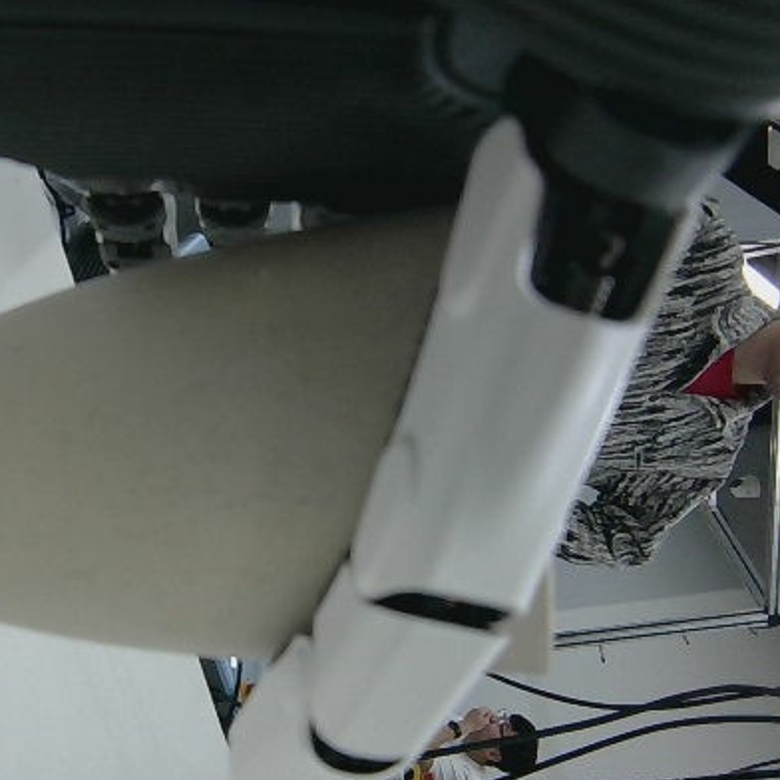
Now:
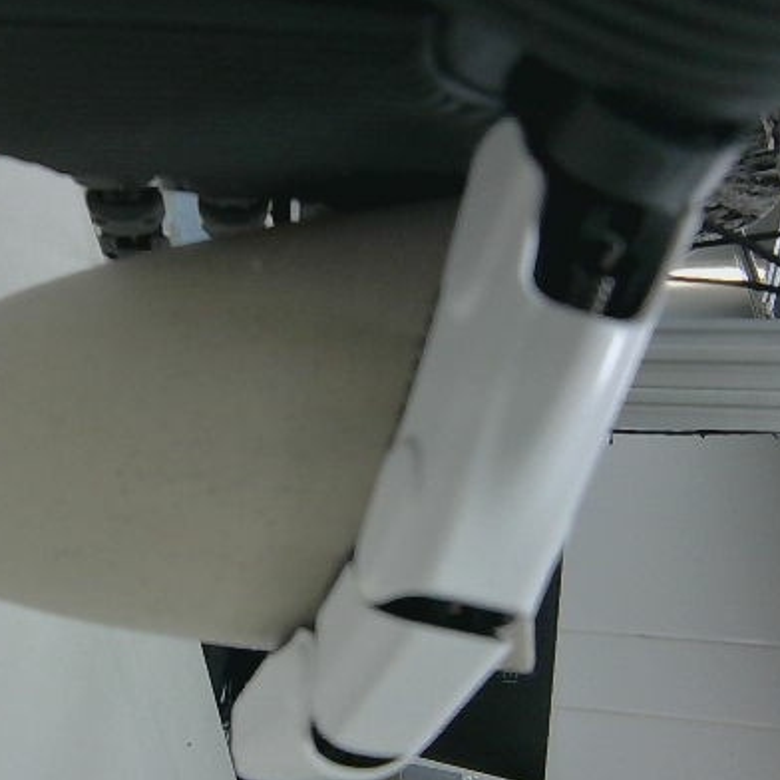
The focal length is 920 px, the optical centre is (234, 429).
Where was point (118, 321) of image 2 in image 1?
moved
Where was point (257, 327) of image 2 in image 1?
moved
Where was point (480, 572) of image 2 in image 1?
moved
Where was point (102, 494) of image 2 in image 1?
moved
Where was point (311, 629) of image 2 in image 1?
on the gripper
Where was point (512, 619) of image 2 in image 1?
on the gripper
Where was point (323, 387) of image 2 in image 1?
moved
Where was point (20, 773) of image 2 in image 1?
out of view
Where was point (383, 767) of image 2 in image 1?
on the gripper
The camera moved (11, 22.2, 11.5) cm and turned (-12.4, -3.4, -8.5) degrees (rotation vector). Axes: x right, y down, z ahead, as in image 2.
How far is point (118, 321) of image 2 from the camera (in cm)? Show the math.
Same point in image 1: it moved, so can't triangulate
Estimated depth ≈ 12.3 cm
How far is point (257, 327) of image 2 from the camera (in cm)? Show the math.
Same point in image 1: it moved, so can't triangulate
Estimated depth ≈ 11.2 cm
